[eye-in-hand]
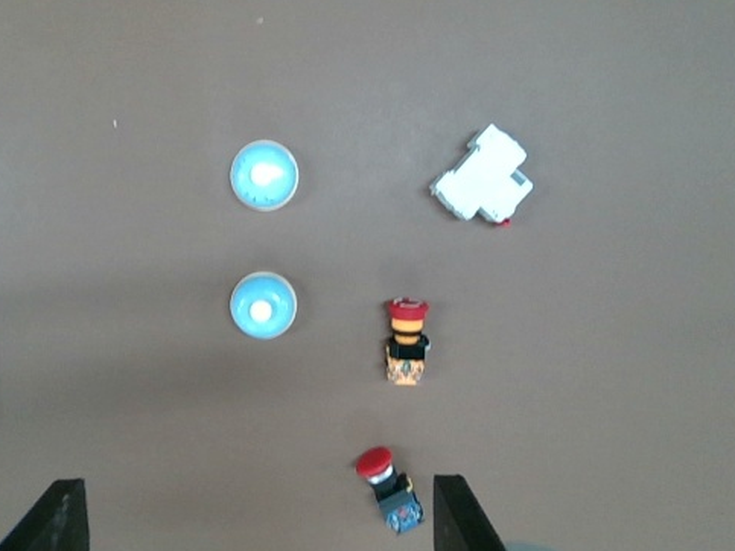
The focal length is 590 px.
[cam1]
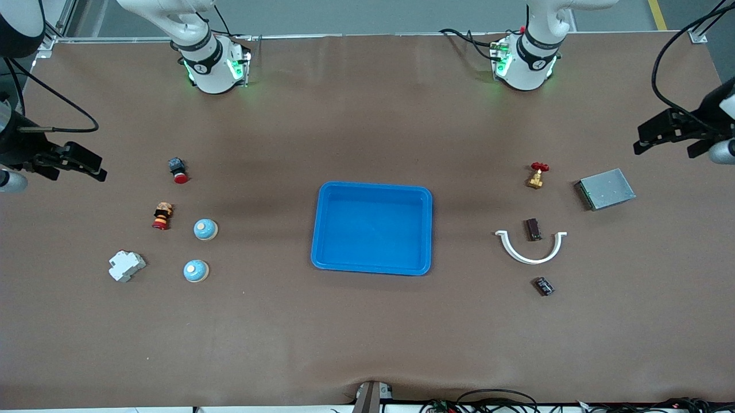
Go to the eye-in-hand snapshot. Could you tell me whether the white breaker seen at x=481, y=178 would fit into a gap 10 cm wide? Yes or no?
Yes
